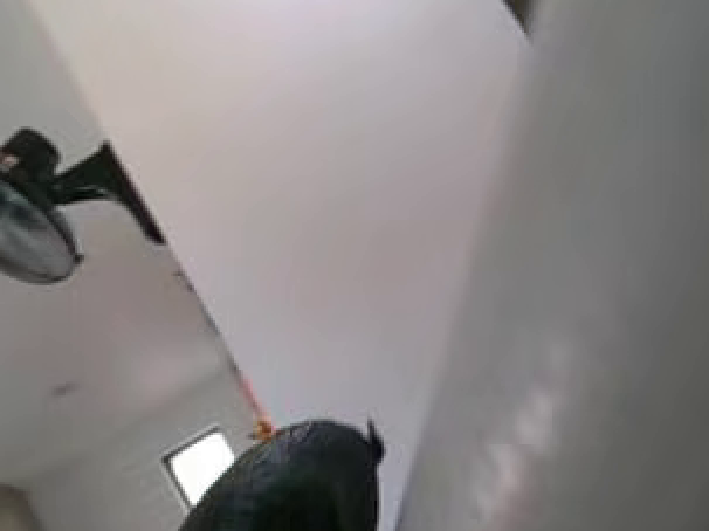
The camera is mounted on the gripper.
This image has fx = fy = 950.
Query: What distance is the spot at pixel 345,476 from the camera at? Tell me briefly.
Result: Somewhere near 3.1 in.
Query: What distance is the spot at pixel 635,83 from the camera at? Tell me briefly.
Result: Somewhere near 1.8 in.
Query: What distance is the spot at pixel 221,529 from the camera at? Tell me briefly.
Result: Somewhere near 2.7 in.
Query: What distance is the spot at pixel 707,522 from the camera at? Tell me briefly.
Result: Somewhere near 1.9 in.
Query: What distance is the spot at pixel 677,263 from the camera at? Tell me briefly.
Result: Somewhere near 1.8 in.
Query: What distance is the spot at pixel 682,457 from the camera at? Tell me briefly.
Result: Somewhere near 1.9 in.
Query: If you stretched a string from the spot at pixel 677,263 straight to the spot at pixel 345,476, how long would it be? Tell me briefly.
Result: ~1.6 in
